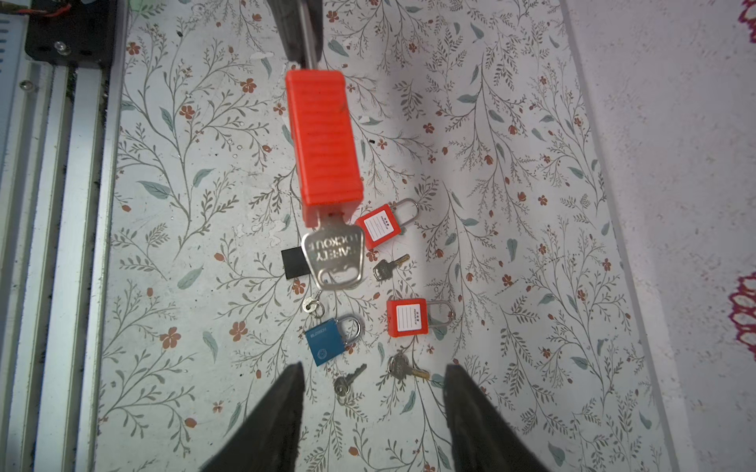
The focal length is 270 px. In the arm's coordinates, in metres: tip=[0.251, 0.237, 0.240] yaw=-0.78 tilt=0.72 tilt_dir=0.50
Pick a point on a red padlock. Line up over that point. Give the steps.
Red padlock: pixel (405, 312)
Going straight down, the gripper lands at: (324, 318)
Error right in the picture ≈ 0.093 m
Error up in the picture ≈ 0.006 m
Picture right, in the arm's axes = (cos(yaw), sin(yaw)) = (cos(-0.78), sin(-0.78)) = (0.711, -0.703)
Picture up, in the arm's axes = (-sin(yaw), cos(yaw)) = (0.703, 0.711)
Move = error right * picture right + error up * picture up = 0.093 * (0.711, -0.703) + 0.006 * (0.703, 0.711) = (0.070, -0.061) m
New position = tip + move = (0.251, 0.237) + (0.070, -0.061) = (0.321, 0.176) m
Distance to move = sqrt(0.070^2 + (-0.061)^2) = 0.093 m
Lined up before the move (within 0.02 m)? 0.093 >= 0.02, so no
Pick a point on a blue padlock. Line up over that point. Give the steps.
Blue padlock: pixel (327, 343)
Going straight down, the gripper lands at: (324, 318)
Error right in the picture ≈ 0.003 m
Error up in the picture ≈ -0.024 m
Picture right, in the arm's axes = (cos(yaw), sin(yaw)) = (cos(-0.78), sin(-0.78)) = (0.711, -0.703)
Picture up, in the arm's axes = (-sin(yaw), cos(yaw)) = (0.703, 0.711)
Move = error right * picture right + error up * picture up = 0.003 * (0.711, -0.703) + (-0.024) * (0.703, 0.711) = (-0.015, -0.019) m
New position = tip + move = (0.251, 0.237) + (-0.015, -0.019) = (0.236, 0.218) m
Distance to move = sqrt((-0.015)^2 + (-0.019)^2) = 0.024 m
Lined up before the move (within 0.02 m)? 0.024 >= 0.02, so no
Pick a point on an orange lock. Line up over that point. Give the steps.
Orange lock: pixel (316, 89)
Going straight down, the gripper lands at: (324, 318)
Error right in the picture ≈ -0.025 m
Error up in the picture ≈ 0.092 m
Picture right, in the arm's axes = (cos(yaw), sin(yaw)) = (cos(-0.78), sin(-0.78)) = (0.711, -0.703)
Picture up, in the arm's axes = (-sin(yaw), cos(yaw)) = (0.703, 0.711)
Move = error right * picture right + error up * picture up = -0.025 * (0.711, -0.703) + 0.092 * (0.703, 0.711) = (0.047, 0.083) m
New position = tip + move = (0.251, 0.237) + (0.047, 0.083) = (0.298, 0.320) m
Distance to move = sqrt(0.047^2 + 0.083^2) = 0.095 m
Lined up before the move (within 0.02 m)? 0.095 >= 0.02, so no
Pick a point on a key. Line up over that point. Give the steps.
Key: pixel (384, 268)
Going straight down, the gripper lands at: (324, 318)
Error right in the picture ≈ 0.072 m
Error up in the picture ≈ 0.055 m
Picture right, in the arm's axes = (cos(yaw), sin(yaw)) = (cos(-0.78), sin(-0.78)) = (0.711, -0.703)
Picture up, in the arm's axes = (-sin(yaw), cos(yaw)) = (0.703, 0.711)
Move = error right * picture right + error up * picture up = 0.072 * (0.711, -0.703) + 0.055 * (0.703, 0.711) = (0.090, -0.012) m
New position = tip + move = (0.251, 0.237) + (0.090, -0.012) = (0.341, 0.225) m
Distance to move = sqrt(0.090^2 + (-0.012)^2) = 0.091 m
Lined up before the move (within 0.02 m)? 0.091 >= 0.02, so no
